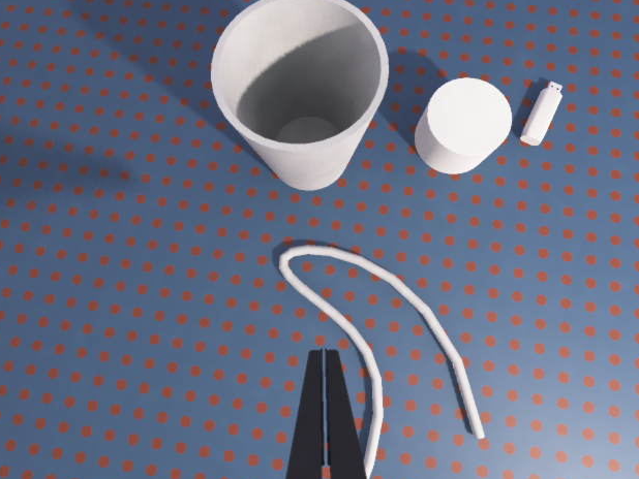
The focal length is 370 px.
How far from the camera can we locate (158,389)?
208 mm

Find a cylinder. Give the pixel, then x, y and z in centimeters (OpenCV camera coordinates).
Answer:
(462, 125), at (7.7, -6.2, 19.9)

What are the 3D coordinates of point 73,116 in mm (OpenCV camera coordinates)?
(-160, -81, 237)

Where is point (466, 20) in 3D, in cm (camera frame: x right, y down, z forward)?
(9.8, -14.5, 24.3)

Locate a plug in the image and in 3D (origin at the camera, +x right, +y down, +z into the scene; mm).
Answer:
(542, 115), at (134, -75, 222)

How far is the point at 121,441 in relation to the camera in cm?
20.3

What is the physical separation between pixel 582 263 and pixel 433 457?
5.47 inches

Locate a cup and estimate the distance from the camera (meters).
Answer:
(301, 83), 0.200 meters

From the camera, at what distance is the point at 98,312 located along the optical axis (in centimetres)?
21.6

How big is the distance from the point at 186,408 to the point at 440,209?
0.612 feet

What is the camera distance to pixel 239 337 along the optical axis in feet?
0.694

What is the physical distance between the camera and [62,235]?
0.734 ft

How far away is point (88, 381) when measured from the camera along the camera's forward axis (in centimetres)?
20.9

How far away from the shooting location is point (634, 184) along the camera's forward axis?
8.75 inches

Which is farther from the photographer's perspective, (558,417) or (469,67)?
(469,67)

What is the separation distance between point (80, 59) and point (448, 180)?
25.5 centimetres

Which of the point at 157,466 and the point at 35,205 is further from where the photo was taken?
the point at 35,205

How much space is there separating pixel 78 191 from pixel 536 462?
30.7 cm

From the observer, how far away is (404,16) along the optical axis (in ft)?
0.802
